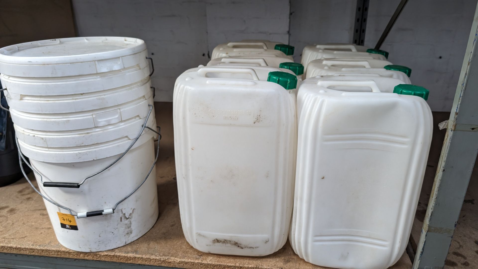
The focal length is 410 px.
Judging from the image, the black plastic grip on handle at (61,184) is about 8.4 cm long.
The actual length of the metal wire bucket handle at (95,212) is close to 31.0 cm.
